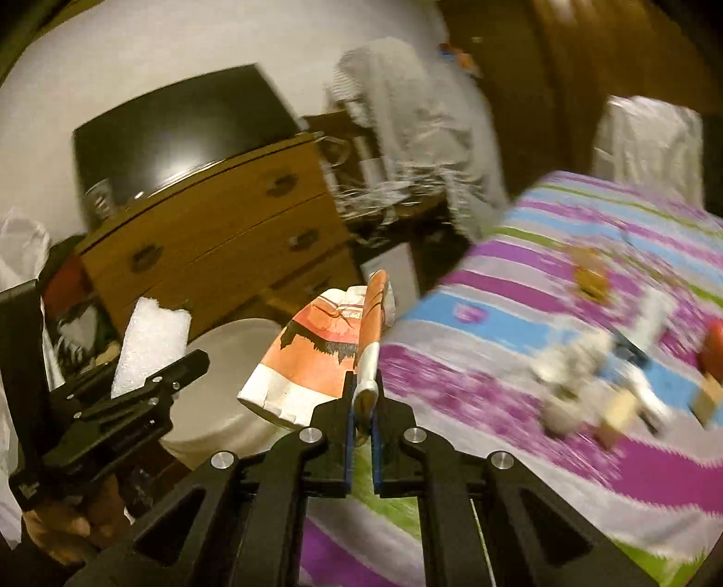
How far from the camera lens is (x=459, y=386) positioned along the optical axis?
264 millimetres

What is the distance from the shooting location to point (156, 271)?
596 millimetres

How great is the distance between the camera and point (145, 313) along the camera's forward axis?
0.582 ft

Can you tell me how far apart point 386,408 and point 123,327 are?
0.778 meters

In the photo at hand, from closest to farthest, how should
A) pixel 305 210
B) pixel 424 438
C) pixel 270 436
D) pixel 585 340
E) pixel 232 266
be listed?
pixel 424 438, pixel 585 340, pixel 270 436, pixel 232 266, pixel 305 210

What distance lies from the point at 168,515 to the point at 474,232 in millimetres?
1474

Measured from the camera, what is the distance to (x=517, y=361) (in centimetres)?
27.0

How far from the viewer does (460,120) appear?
4.283 feet

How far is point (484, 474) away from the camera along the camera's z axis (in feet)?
0.203

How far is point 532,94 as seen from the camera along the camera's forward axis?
163.3cm

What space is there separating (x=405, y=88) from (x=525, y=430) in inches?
57.91

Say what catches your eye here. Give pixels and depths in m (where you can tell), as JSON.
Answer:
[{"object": "small tan block", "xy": [617, 412]}, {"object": "flattened orange-and-white paper carton", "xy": [317, 357], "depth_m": 0.134}]

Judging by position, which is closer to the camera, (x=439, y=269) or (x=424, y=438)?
(x=424, y=438)

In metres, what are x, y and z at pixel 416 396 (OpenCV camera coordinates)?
(0.055, 0.102, 0.265)

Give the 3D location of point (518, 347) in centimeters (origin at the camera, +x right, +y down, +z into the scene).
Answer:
(18.0, 6.0, 28.6)

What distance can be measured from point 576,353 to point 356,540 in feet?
0.894

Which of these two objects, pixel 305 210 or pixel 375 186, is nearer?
pixel 305 210

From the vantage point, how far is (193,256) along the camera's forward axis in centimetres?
66.0
